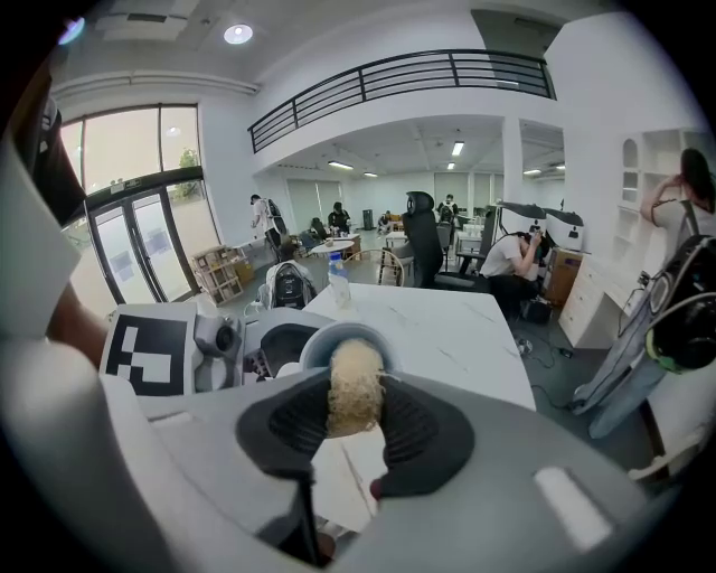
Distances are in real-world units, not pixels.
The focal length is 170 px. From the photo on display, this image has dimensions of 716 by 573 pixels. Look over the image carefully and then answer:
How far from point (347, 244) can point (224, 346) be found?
6.016ft

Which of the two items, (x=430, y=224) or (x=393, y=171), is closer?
(x=430, y=224)

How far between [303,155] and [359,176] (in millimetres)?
2693

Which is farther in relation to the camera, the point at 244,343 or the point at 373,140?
the point at 373,140

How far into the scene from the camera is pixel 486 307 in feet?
1.61

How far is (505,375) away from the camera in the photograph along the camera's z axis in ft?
0.91

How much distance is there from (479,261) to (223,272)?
3.90m

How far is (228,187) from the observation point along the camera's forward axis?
2898 mm

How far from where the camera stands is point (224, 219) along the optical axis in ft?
9.88

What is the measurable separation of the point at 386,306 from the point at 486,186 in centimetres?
751.4

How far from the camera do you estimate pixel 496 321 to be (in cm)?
42.6

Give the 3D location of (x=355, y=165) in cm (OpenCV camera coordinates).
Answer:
(-13.5, -363.1, 444.4)

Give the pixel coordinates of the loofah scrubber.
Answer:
(357, 386)

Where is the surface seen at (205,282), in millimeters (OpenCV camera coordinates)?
(-2498, -48, 2165)

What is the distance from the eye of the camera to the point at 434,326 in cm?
45.9

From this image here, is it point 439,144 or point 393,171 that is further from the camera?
point 393,171

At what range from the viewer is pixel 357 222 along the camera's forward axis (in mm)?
5982

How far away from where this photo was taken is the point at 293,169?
4.28 metres
